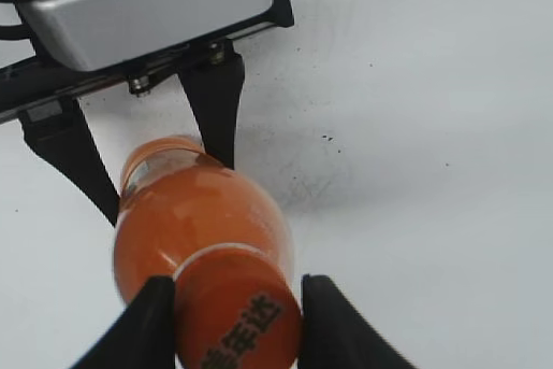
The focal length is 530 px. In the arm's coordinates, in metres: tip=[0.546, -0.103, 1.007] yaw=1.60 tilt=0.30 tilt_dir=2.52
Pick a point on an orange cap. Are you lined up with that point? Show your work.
Orange cap: at (237, 332)
Going straight down, the gripper lands at: (240, 321)
Gap right in the picture ≈ -0.004 m
Gap up in the picture ≈ 0.003 m
Picture right, in the arm's axes = (cos(yaw), sin(yaw)) = (cos(1.60), sin(1.60)) = (-0.029, 1.000)
Picture up, in the arm's axes = (-sin(yaw), cos(yaw)) = (-1.000, -0.029)
Move = gap right × picture right + gap up × picture up = -0.004 × (-0.029, 1.000) + 0.003 × (-1.000, -0.029) = (-0.003, -0.004) m
Target = tip + move = (0.546, -0.103) + (-0.003, -0.004) = (0.543, -0.107) m
Distance to move = √((-0.003)² + (-0.004)²) = 0.005 m
Lined up (within 0.02 m)? 0.005 < 0.02, so yes
